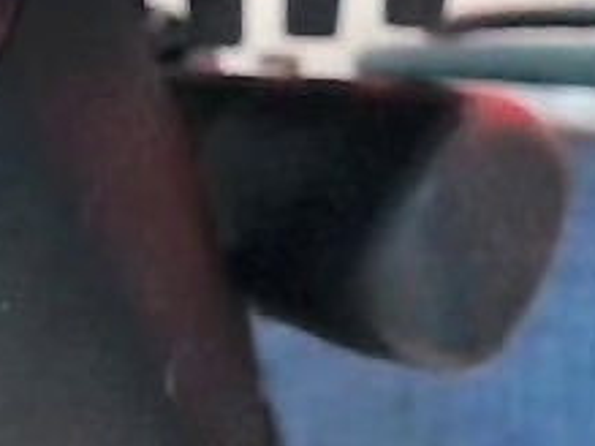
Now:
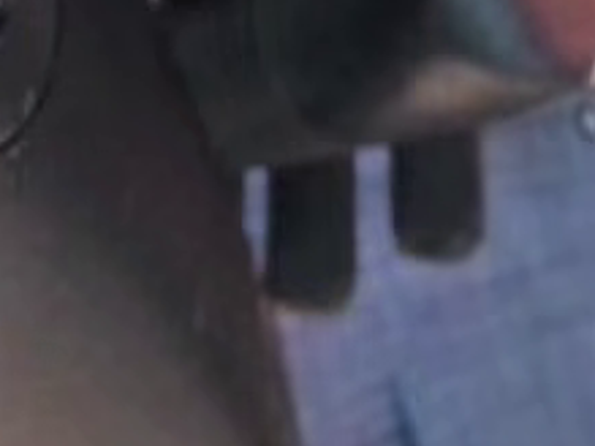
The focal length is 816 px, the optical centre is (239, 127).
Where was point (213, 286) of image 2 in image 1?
on the gripper
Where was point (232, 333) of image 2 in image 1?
on the gripper
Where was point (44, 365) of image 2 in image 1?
moved
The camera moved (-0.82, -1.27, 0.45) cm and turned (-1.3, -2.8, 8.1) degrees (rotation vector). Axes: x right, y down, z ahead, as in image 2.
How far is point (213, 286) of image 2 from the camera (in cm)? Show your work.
Match in image 1: it moves with the camera, so can't triangulate
Depth ≈ 7.8 cm
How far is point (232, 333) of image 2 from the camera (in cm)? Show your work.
Match in image 1: it moves with the camera, so can't triangulate
Depth ≈ 8.3 cm
